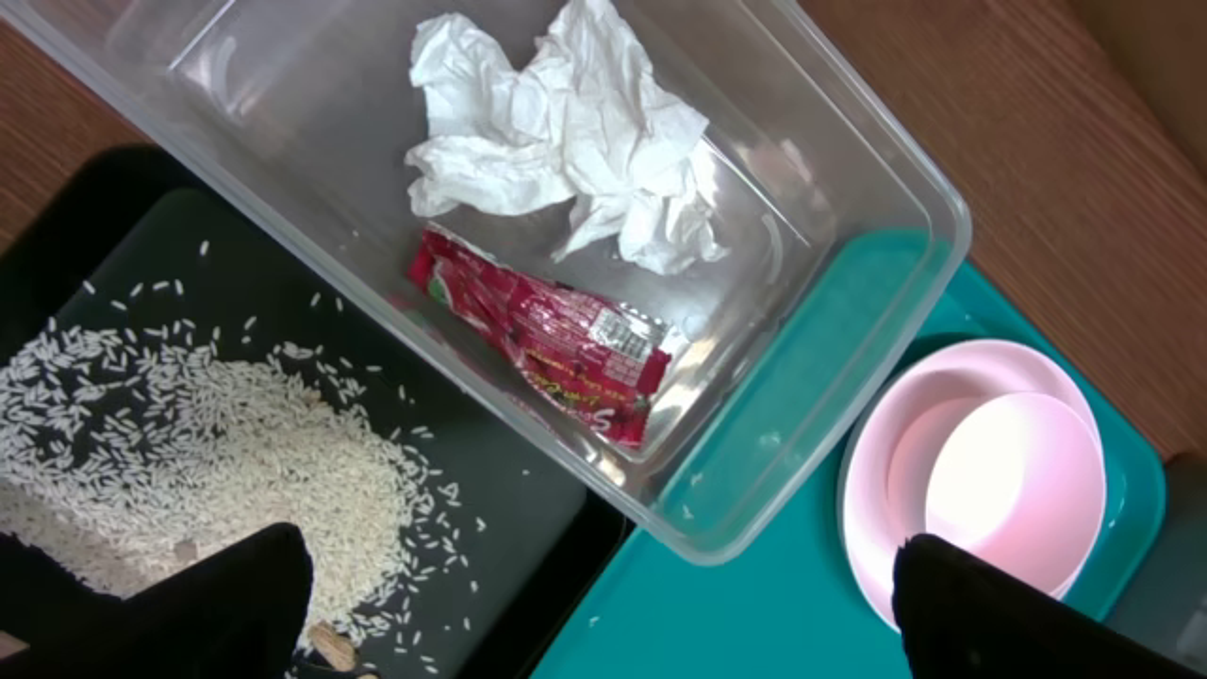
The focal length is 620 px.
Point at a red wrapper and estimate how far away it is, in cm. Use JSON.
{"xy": [579, 346], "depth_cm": 30.5}
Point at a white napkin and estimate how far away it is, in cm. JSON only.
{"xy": [559, 131], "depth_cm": 26.3}
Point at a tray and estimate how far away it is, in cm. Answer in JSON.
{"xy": [774, 610], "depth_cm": 35.7}
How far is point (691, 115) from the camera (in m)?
0.269
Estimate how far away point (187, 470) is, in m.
0.282
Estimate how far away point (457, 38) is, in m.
0.272
